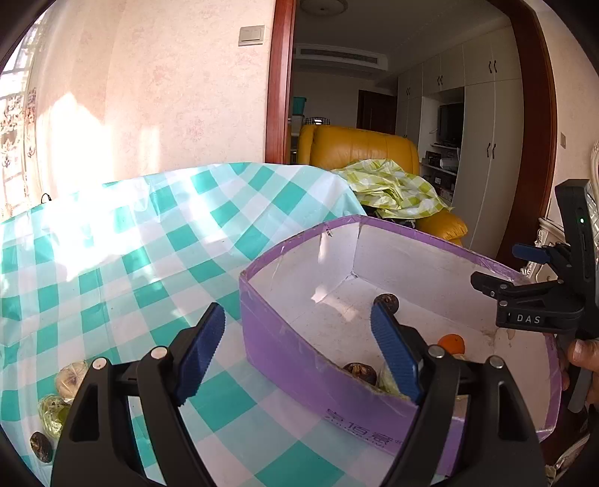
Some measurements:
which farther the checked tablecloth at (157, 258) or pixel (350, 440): checked tablecloth at (157, 258)
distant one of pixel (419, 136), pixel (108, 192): pixel (419, 136)
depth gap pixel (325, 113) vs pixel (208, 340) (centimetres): 408.1
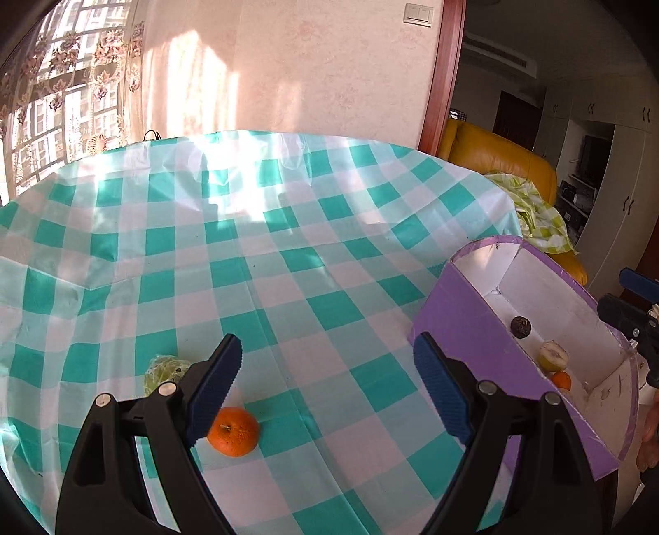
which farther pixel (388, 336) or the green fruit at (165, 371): pixel (388, 336)
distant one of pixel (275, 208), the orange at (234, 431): pixel (275, 208)
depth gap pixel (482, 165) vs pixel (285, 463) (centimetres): 93.8
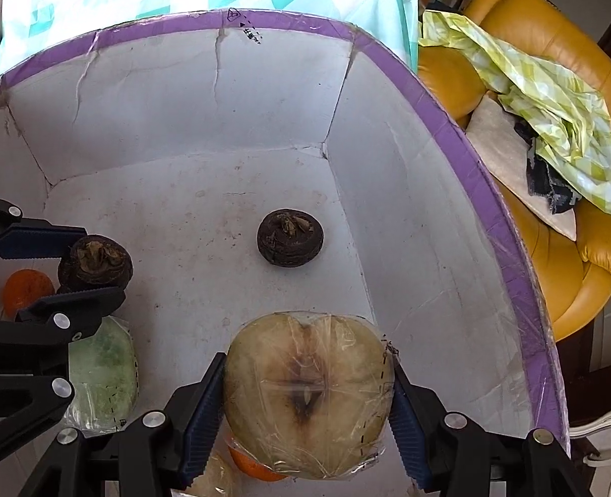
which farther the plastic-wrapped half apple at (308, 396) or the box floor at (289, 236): box floor
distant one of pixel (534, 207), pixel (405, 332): pixel (534, 207)
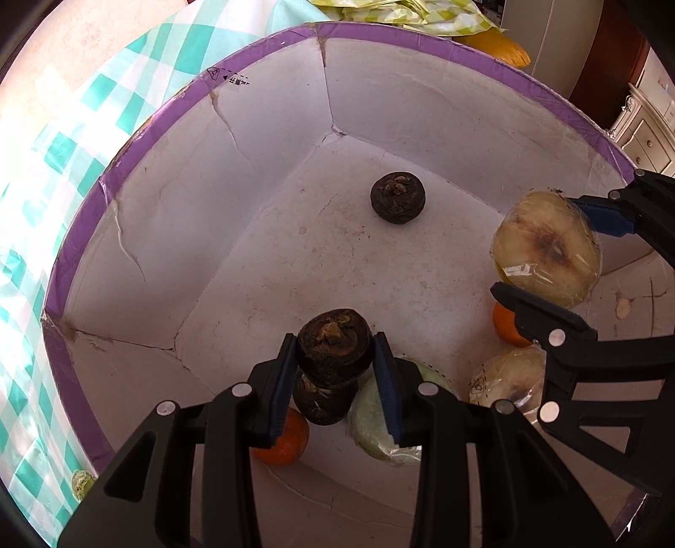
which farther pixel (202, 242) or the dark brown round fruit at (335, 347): pixel (202, 242)
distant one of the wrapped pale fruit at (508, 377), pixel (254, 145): pixel (254, 145)
